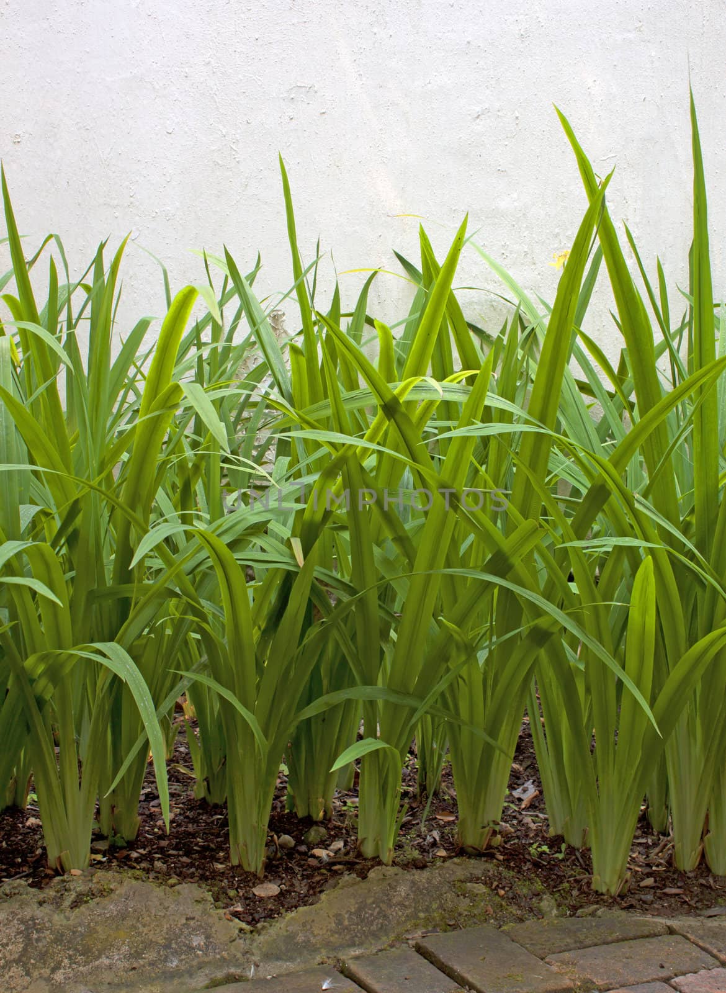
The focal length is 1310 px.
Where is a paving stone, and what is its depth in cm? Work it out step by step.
Location: (582, 931)
Endpoints: (507, 933), (666, 926)
Size in the image = sqrt((666 - 507)**2 + (933 - 926)**2) = 159 px
Real size ~ 19.5 cm
Depth = focal length * real size / size in the image = 1310 * 19.5 / 159 = 160.7 cm
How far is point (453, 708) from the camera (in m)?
1.691
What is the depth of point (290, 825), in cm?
181.6
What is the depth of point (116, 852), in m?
1.706
